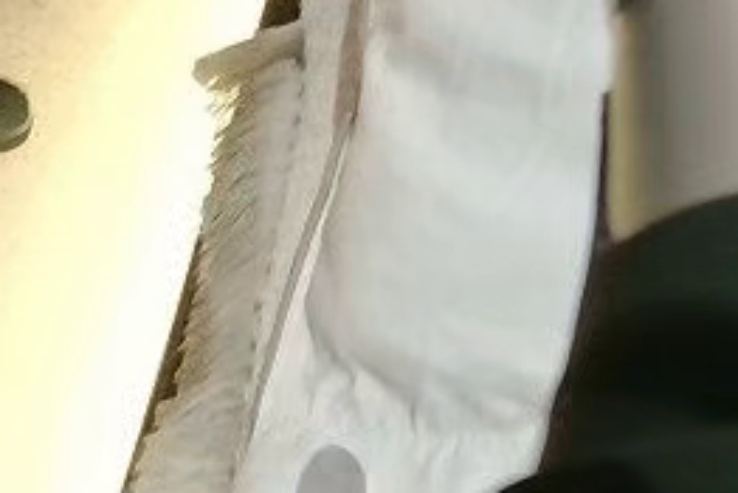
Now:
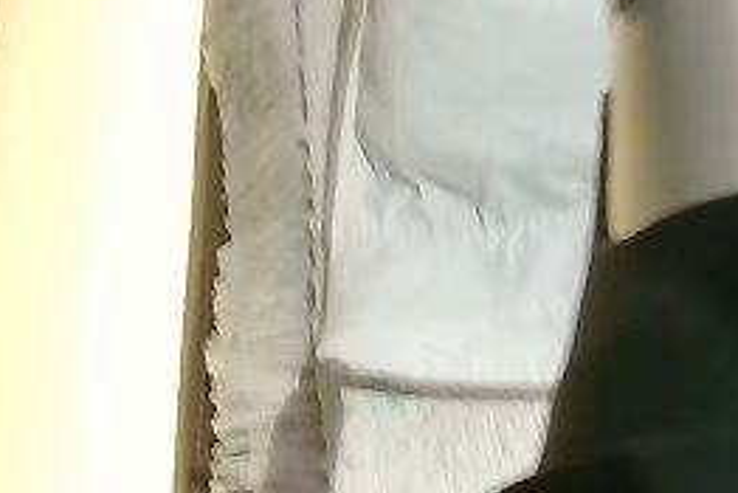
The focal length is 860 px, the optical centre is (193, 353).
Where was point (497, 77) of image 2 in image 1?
[453, 275]
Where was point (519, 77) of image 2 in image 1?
[475, 279]
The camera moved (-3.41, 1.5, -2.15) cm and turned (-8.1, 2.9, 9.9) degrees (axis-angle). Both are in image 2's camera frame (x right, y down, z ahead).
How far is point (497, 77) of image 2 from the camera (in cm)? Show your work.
Same point in image 1: (453, 275)
Lens distortion: small
With the camera's turn undone = (453, 275) rotated by (8.1, -2.9, -9.9) degrees = (385, 112)
Disparity in x = 385 - 497 = -112 px
Pixels from centre = 385 - 193 = 192 px
Depth = (focal length × move right - pixels from centre × move ahead) / disparity = (860 × (-3.41) - 192 × (-2.15)) / (-112) = (-2932.6 - (-412.8)) / (-112) = -2519.8 / (-112) = 22.5 cm
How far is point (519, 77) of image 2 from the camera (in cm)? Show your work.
Same point in image 1: (475, 279)
Lens distortion: small
With the camera's turn undone = (475, 279) rotated by (8.1, -2.9, -9.9) degrees = (407, 112)
Disparity in x = 407 - 519 = -112 px
Pixels from centre = 407 - 193 = 214 px
Depth = (focal length × move right - pixels from centre × move ahead) / disparity = (860 × (-3.41) - 214 × (-2.15)) / (-112) = (-2932.6 - (-460.1)) / (-112) = -2472.5 / (-112) = 22.1 cm
